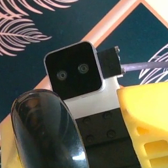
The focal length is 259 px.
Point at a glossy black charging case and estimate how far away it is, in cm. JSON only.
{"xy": [49, 147], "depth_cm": 8.1}
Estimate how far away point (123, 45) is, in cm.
68.6
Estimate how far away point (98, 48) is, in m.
0.689
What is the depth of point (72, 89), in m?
0.208
